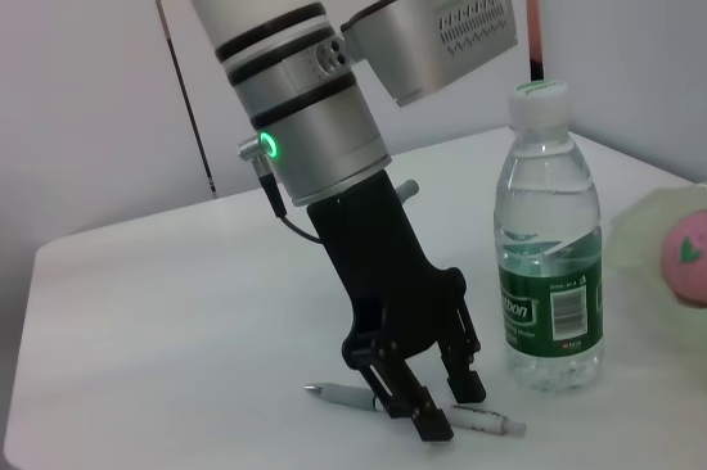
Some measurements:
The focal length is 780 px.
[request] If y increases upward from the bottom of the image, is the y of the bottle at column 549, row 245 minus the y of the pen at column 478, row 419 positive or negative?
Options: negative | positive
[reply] positive
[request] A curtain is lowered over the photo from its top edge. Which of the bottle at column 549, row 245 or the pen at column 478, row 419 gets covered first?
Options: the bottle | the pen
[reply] the bottle
